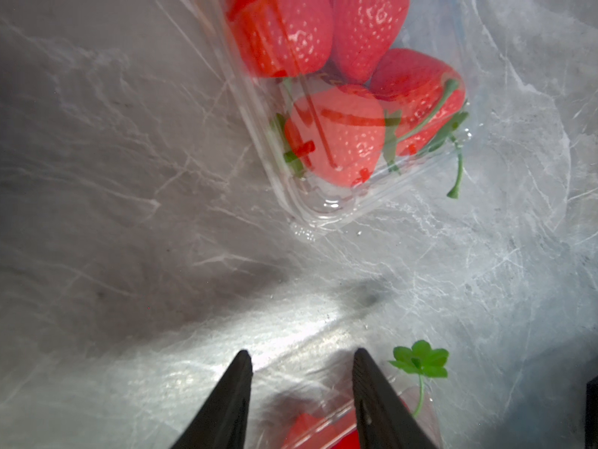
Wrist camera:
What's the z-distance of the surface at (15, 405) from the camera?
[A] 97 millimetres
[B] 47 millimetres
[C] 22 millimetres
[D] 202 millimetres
A

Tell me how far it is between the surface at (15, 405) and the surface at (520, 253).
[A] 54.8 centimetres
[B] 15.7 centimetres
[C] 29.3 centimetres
C

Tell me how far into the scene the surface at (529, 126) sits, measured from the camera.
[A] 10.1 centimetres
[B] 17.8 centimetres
B

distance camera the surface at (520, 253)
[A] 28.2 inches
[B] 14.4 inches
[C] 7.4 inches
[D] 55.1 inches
C

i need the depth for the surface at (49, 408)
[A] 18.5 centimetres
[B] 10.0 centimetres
B

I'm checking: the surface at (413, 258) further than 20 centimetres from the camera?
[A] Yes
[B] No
B

